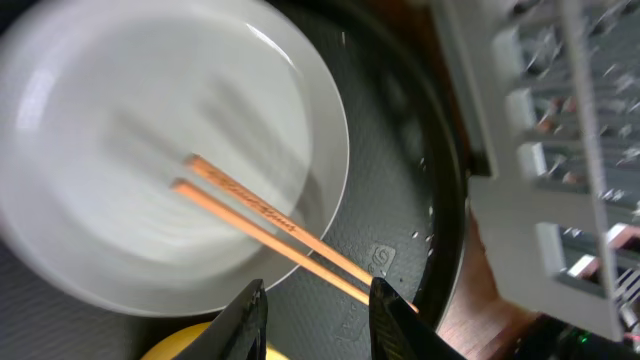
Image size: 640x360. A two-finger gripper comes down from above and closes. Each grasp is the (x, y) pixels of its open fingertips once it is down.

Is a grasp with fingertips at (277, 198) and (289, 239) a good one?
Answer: No

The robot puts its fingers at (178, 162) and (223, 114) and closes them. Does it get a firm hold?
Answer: No

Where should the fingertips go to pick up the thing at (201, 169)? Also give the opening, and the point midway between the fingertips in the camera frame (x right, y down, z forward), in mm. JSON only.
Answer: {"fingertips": [[272, 239], [298, 202]], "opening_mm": 30, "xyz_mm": [-24, 27, 219]}

